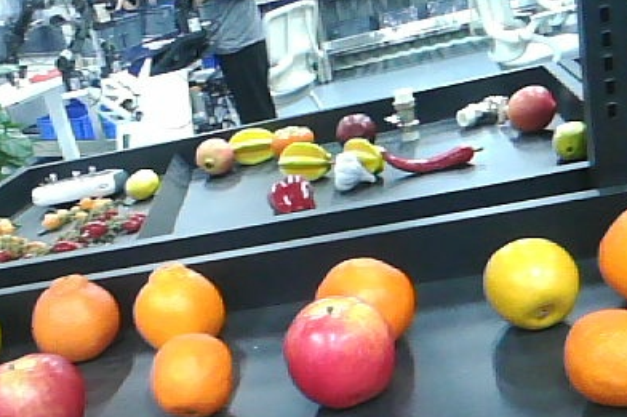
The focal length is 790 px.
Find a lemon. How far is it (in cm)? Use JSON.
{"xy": [533, 278], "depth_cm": 70.3}
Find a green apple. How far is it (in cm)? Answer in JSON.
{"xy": [571, 135], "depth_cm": 118.6}
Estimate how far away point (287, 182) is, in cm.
119.2
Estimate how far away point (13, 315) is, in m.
0.976
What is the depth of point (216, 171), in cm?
160.3
